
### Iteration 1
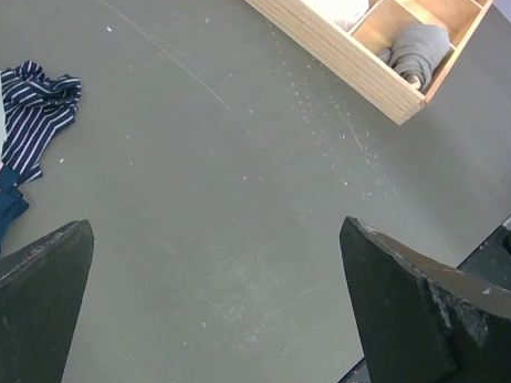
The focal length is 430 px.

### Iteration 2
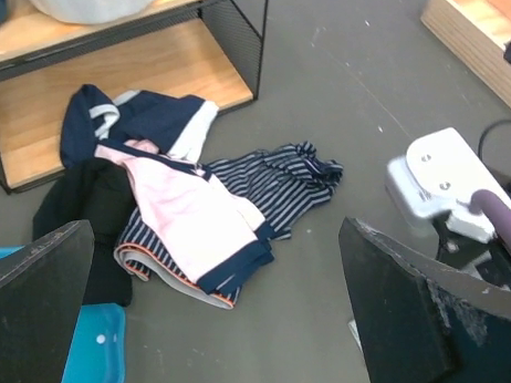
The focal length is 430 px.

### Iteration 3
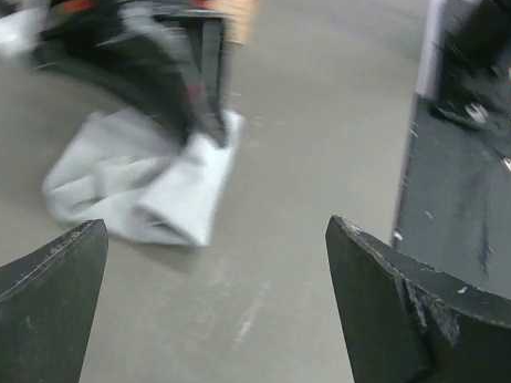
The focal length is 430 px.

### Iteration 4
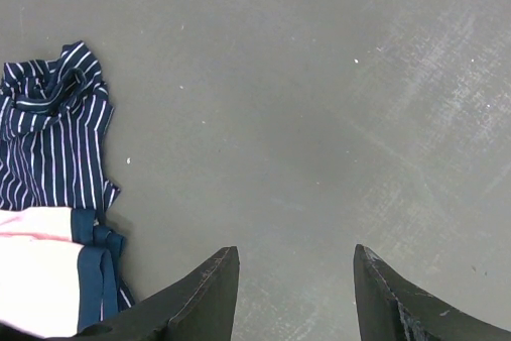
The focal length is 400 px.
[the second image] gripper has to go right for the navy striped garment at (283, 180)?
Yes.
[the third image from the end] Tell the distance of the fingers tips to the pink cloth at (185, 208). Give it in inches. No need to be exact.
10
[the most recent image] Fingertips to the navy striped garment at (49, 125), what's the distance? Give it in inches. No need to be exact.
8
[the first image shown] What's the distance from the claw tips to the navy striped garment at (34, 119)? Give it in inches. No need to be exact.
11
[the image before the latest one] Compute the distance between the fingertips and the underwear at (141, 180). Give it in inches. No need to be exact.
6
